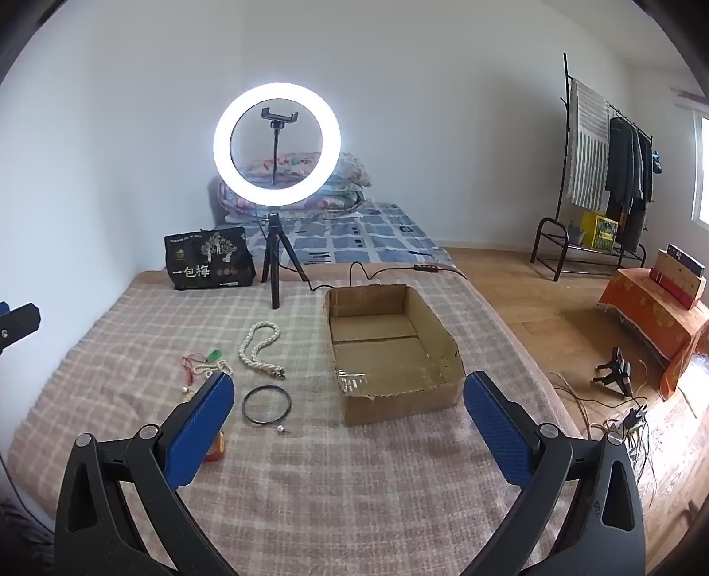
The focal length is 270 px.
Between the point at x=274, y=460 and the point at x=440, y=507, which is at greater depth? point at x=274, y=460
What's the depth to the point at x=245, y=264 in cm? 62.2
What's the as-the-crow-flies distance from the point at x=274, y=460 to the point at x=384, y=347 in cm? 25.4
